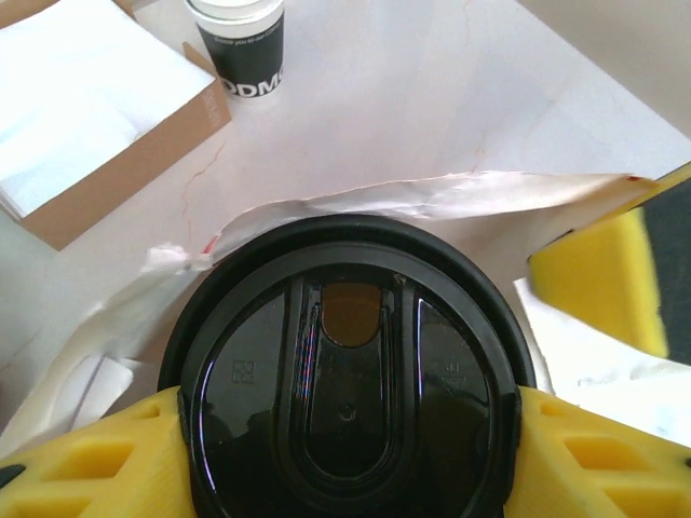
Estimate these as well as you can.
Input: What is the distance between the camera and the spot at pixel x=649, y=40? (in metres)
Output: 0.484 m
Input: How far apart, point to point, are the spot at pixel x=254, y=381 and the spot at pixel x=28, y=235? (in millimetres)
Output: 396 mm
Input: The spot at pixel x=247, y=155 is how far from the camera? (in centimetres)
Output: 42.1 cm
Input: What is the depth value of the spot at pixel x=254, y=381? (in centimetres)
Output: 8.6 cm
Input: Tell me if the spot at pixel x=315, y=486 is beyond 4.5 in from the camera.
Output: No
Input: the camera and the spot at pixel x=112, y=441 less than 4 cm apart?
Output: No
